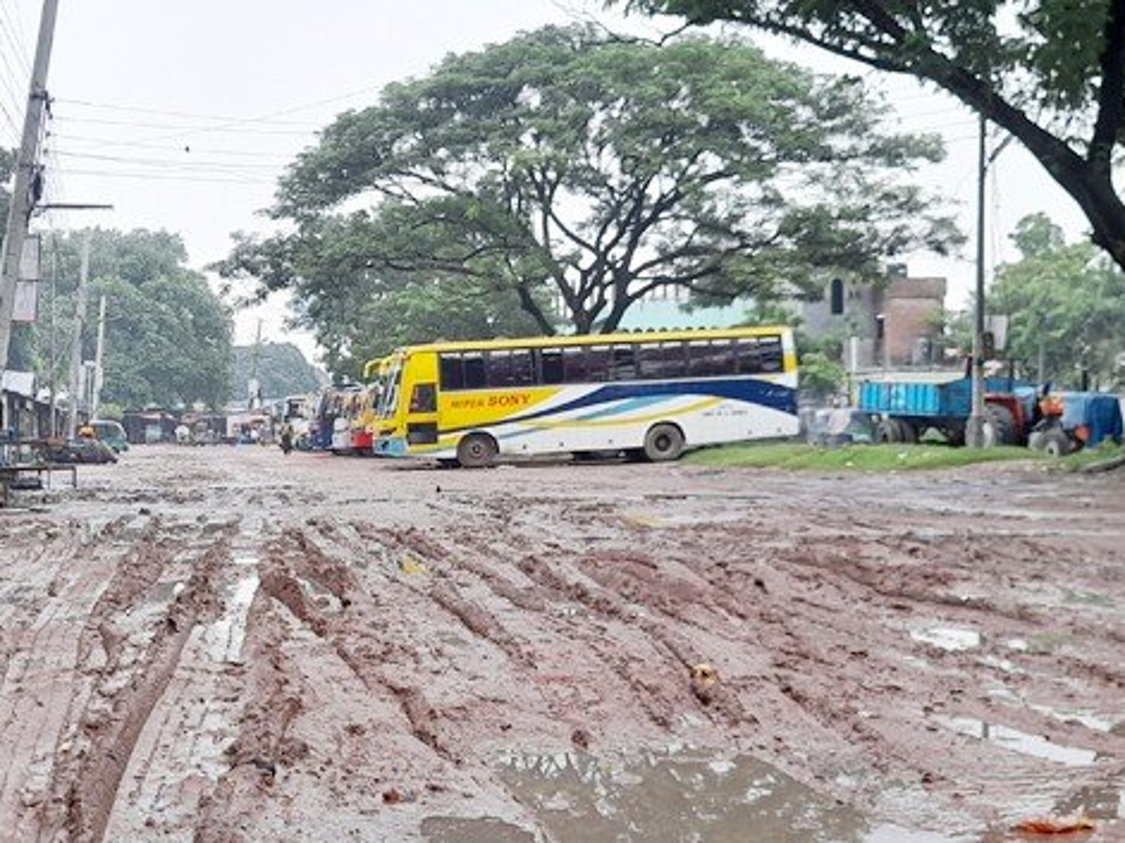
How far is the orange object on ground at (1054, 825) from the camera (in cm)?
394.9
